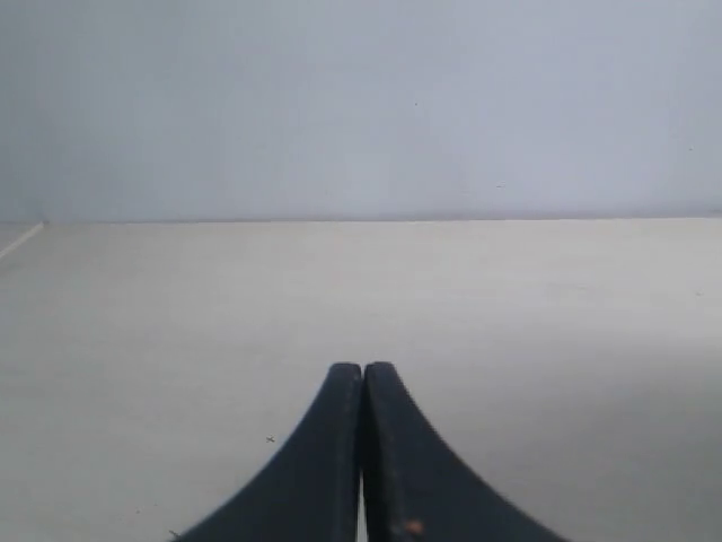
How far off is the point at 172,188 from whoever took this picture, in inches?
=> about 35.4in
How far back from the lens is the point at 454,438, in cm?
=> about 47.5cm
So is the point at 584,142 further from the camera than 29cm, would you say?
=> yes
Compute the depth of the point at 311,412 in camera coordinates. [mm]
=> about 93mm
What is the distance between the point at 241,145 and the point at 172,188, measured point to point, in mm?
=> about 169mm
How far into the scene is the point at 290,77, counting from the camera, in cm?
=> about 72.1cm
